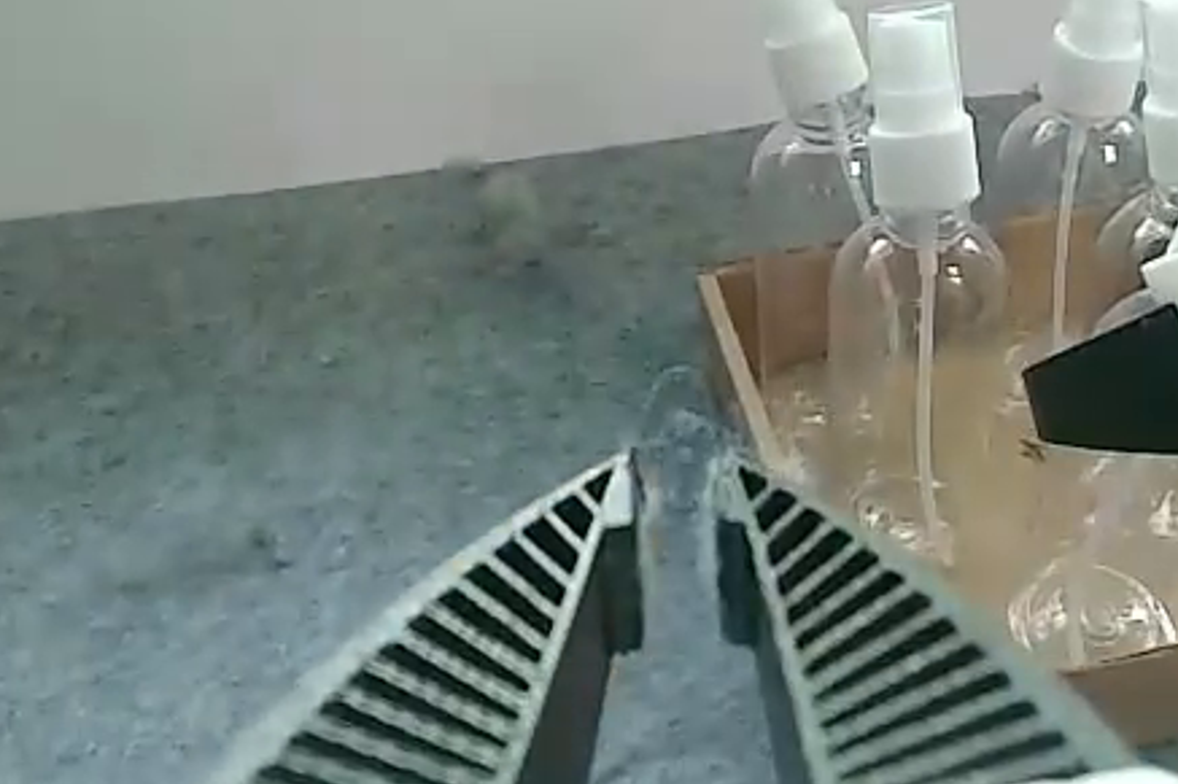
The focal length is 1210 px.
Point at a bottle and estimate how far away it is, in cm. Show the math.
Pixel: (917, 276)
Endpoints: (830, 280), (1006, 286)
Size in the image = √((1006 − 830)² + (286 − 280)²) = 176 px
Real size ≈ 4.0 cm
Depth = focal length × real size ÷ size in the image = 1210 × 4.0 ÷ 176 = 27.5 cm
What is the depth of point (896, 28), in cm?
25.0
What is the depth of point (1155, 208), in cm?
27.4
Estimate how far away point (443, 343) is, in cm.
40.6
